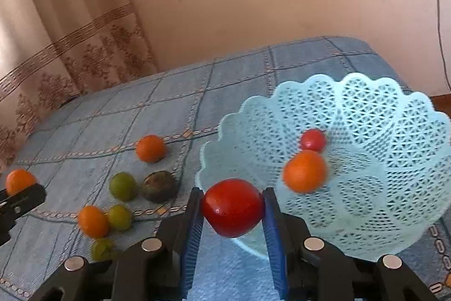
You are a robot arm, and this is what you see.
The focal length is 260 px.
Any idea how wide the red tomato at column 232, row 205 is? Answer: 26 millimeters
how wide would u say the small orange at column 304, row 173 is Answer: 38 millimeters
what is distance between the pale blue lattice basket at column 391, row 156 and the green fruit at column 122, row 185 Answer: 290 millimeters
